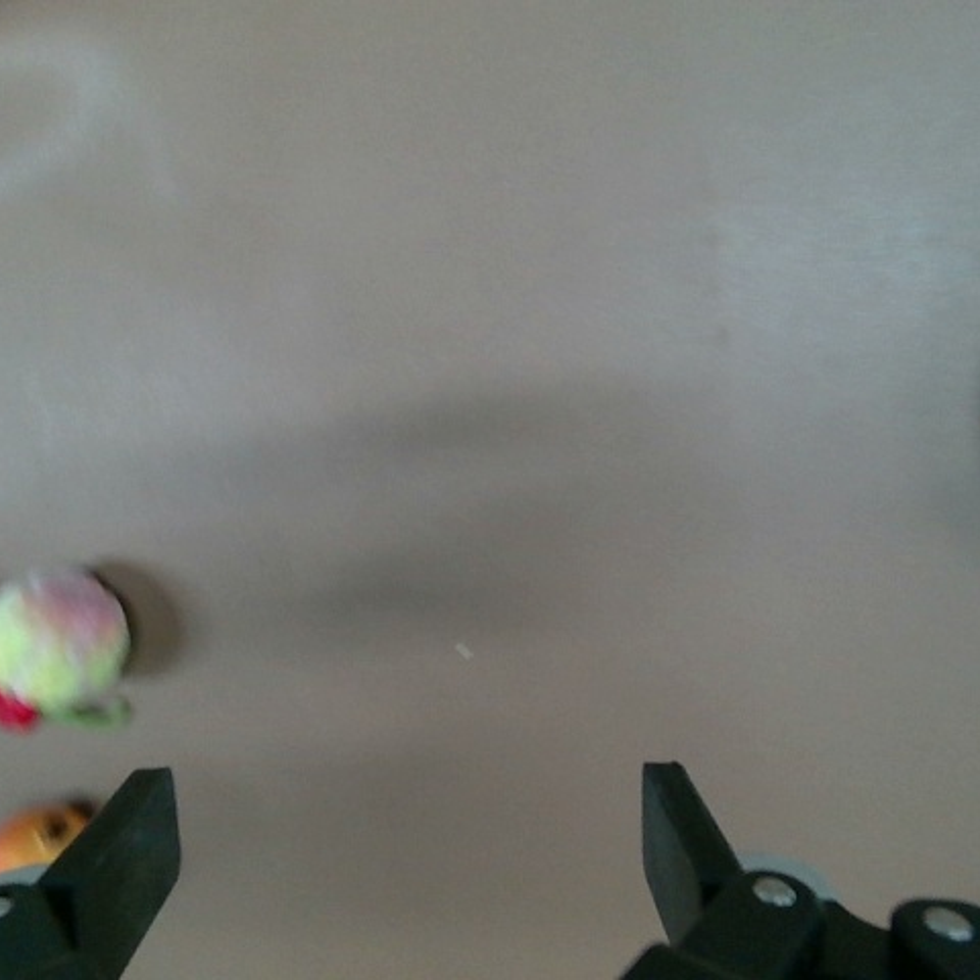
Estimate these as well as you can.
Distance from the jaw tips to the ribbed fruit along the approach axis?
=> About 27 centimetres.
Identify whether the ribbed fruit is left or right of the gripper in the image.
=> Left.
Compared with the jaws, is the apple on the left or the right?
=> Left.
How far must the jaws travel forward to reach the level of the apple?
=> About 28 centimetres.
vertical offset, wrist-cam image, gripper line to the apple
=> Down by 18 centimetres.
